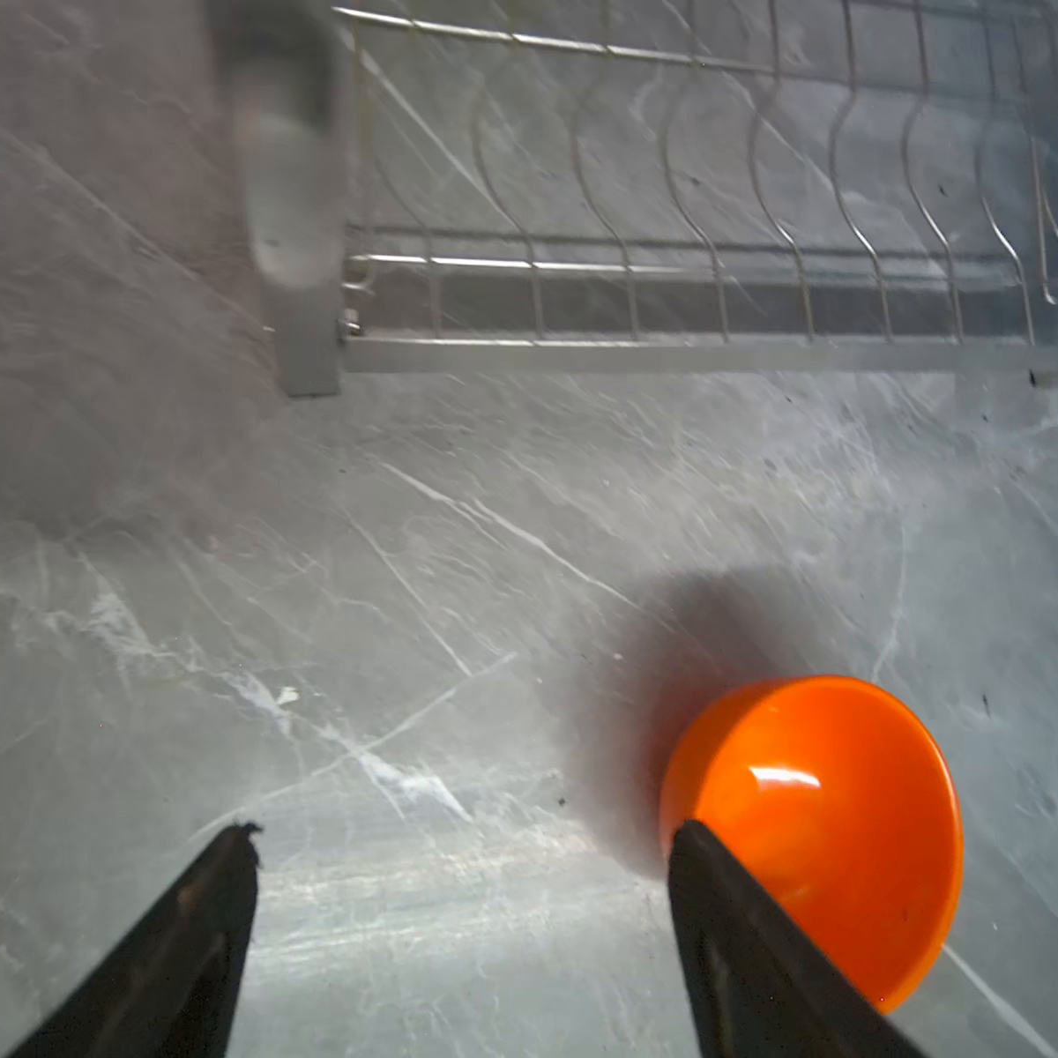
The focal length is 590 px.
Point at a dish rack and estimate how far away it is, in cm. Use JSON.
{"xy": [577, 185], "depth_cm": 26.7}
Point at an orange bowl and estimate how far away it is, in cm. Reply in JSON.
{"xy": [806, 769], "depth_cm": 25.2}
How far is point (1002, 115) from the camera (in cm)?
32.6
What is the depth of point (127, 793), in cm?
21.2
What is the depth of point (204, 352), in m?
0.228
